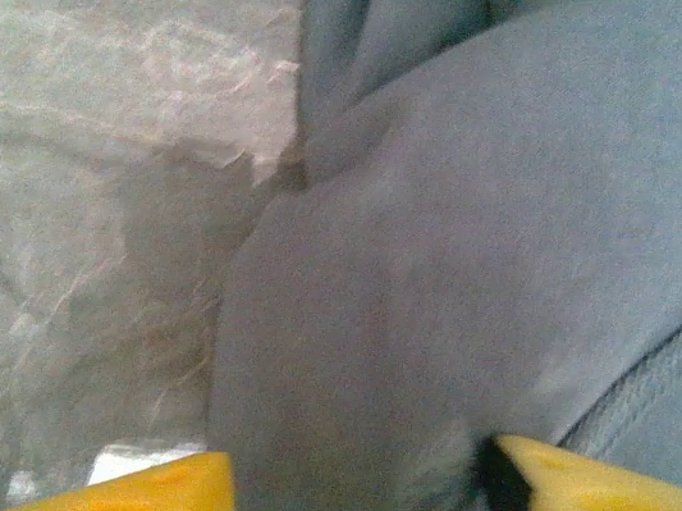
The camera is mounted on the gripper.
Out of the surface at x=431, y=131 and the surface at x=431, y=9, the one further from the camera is the surface at x=431, y=9.
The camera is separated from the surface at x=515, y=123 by 3.6 inches.
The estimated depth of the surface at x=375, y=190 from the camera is 3.7 inches.
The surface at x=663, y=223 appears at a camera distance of 3.6 inches.
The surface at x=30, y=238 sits 4.1 inches from the camera.
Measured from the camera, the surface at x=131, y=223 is 4.3 inches away.
